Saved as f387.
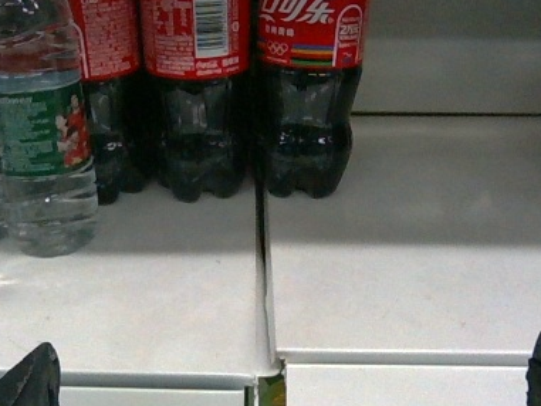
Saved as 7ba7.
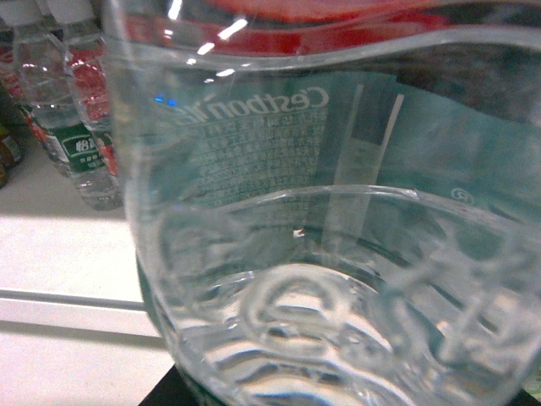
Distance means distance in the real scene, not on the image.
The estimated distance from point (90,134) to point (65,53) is 7 centimeters.
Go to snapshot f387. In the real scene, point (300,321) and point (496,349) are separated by 10 centimeters, point to point.
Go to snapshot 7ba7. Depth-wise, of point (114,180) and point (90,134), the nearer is point (90,134).
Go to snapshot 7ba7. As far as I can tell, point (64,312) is 32 centimeters from the camera.
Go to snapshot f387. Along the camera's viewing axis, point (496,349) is 29 centimeters out.
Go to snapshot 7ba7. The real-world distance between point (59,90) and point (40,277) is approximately 19 centimeters.
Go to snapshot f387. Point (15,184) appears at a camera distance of 35 centimeters.
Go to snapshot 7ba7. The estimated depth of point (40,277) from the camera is 34 centimeters.
